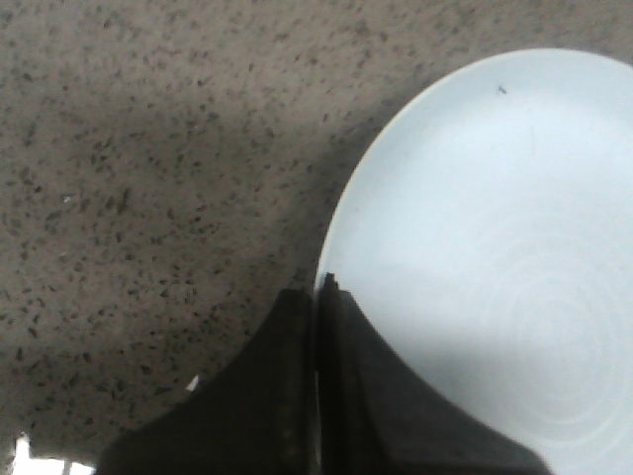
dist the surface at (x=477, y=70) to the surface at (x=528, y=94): 0.02 m
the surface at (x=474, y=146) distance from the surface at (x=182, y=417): 0.14 m
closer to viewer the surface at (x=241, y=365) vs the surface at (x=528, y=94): the surface at (x=241, y=365)
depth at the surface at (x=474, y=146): 0.17 m
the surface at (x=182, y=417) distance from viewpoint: 0.07 m
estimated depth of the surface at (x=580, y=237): 0.18 m
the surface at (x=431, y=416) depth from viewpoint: 0.07 m
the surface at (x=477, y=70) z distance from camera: 0.16 m
